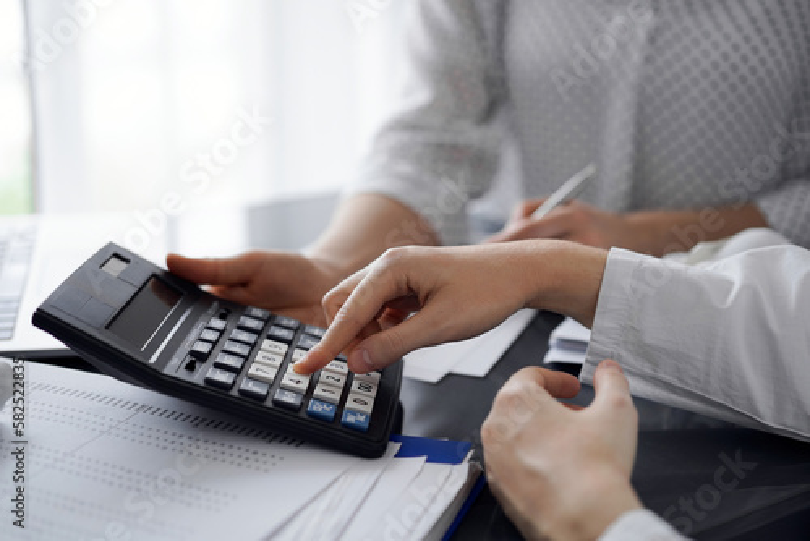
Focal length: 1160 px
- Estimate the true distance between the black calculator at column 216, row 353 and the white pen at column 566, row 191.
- 31.9 centimetres
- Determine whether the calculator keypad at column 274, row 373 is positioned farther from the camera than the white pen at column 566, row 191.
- no
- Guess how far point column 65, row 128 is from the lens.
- 116.6 centimetres
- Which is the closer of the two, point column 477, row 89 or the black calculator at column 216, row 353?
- the black calculator at column 216, row 353
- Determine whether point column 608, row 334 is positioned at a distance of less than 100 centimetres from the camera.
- yes
